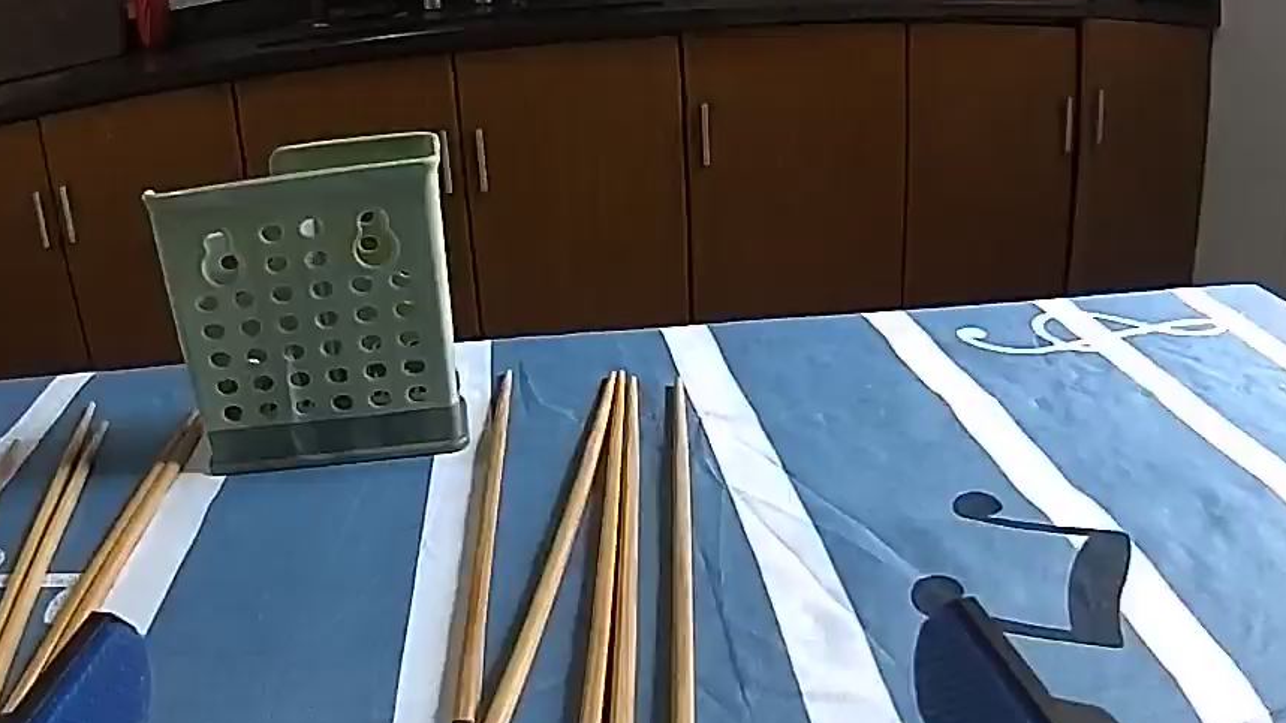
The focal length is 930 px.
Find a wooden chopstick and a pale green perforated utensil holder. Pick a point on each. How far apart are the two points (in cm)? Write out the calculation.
Wooden chopstick: pixel (590, 454), depth ≈ 42.7 cm
Pale green perforated utensil holder: pixel (307, 279), depth ≈ 40.7 cm
Difference in the image plane ≈ 15.1 cm
Depth difference = 42.7 − 40.7 = 2.0 cm
Distance = √(difference in the image plane² + depth difference²) = √(15.1² + 2.0²) = 15.2 cm
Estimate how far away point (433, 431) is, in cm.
45.0
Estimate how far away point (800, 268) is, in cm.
165.9
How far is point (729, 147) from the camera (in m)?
1.567
